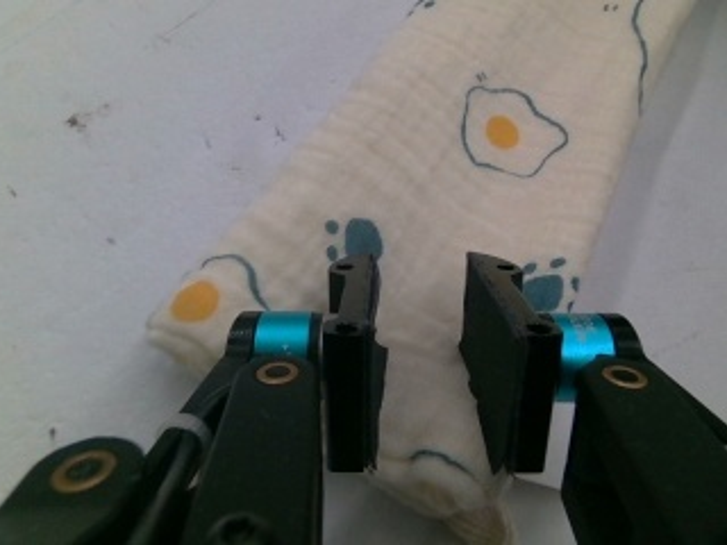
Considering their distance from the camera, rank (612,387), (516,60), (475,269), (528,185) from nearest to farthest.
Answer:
1. (612,387)
2. (475,269)
3. (528,185)
4. (516,60)

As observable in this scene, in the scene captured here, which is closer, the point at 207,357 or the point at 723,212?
the point at 207,357

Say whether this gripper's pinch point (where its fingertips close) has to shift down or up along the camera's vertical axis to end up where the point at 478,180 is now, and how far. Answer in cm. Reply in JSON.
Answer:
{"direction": "up", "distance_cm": 3.2}

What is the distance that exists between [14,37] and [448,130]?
14.3cm

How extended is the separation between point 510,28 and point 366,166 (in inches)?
3.04

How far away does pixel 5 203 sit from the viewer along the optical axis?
0.132 meters

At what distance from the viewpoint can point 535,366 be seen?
72 millimetres

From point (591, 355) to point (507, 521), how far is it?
3.5cm

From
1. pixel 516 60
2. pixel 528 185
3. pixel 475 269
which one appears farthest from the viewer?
pixel 516 60

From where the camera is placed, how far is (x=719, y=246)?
13.9 centimetres

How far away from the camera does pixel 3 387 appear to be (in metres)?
0.110

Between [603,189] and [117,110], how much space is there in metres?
0.144

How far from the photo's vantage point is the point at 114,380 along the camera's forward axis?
0.368 feet

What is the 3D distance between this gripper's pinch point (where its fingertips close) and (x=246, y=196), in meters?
0.058

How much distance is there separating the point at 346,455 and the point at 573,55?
0.494 ft

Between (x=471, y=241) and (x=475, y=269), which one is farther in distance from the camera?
(x=471, y=241)

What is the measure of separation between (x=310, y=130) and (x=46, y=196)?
74 mm

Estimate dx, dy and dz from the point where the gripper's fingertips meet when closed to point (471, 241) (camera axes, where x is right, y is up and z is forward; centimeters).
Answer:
(1.5, 1.5, 0.7)

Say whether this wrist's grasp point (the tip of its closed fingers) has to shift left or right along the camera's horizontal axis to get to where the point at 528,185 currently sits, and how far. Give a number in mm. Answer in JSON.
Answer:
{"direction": "right", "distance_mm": 33}

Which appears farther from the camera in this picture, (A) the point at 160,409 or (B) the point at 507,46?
(B) the point at 507,46

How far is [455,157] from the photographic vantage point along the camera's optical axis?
0.135 m

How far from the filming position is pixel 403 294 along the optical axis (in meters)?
0.108

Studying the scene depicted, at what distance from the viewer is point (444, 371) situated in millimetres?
99

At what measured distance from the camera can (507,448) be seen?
7.6 centimetres

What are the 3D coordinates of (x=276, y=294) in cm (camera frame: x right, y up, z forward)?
(-1.8, -0.4, 10.2)

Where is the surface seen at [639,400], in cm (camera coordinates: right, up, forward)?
(3.6, -1.7, 6.3)

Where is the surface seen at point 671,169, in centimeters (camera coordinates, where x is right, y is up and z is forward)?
(9.6, 3.2, 15.2)
